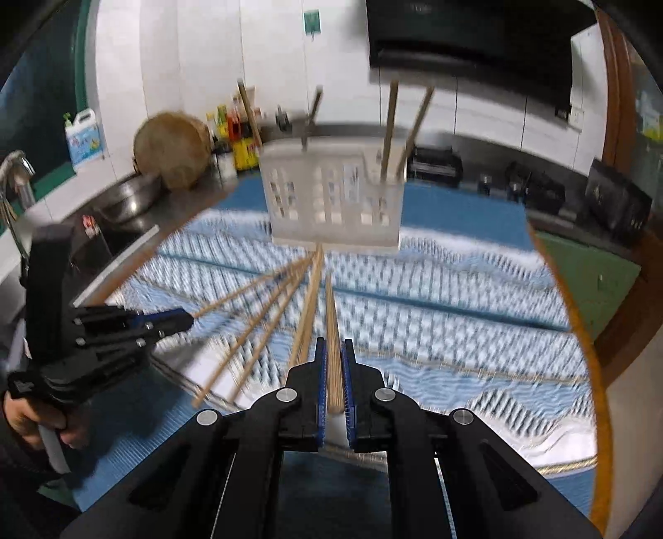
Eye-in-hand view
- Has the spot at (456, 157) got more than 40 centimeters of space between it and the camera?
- Yes.
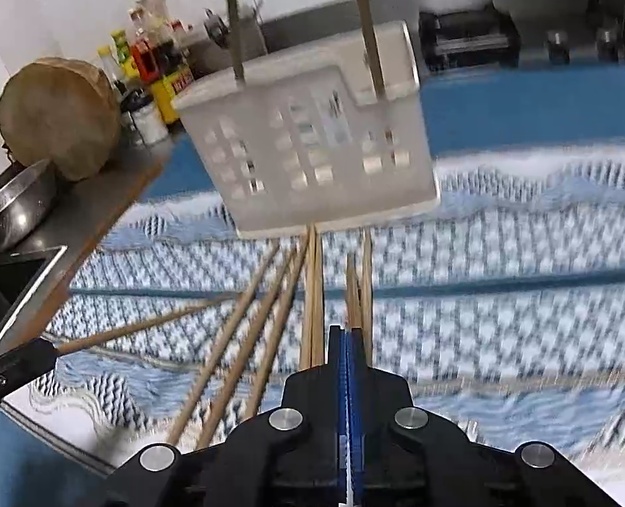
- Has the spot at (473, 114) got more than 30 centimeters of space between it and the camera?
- Yes.
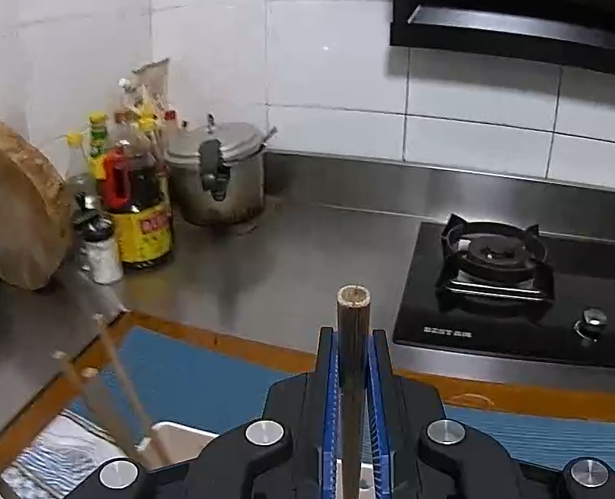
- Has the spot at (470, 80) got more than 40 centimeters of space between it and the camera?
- Yes.
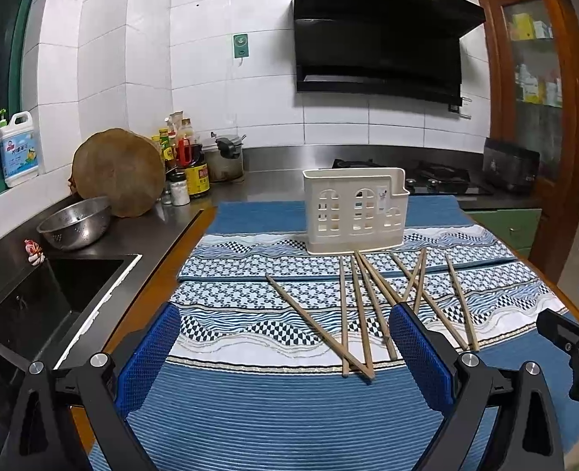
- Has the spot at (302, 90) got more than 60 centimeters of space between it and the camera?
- Yes.
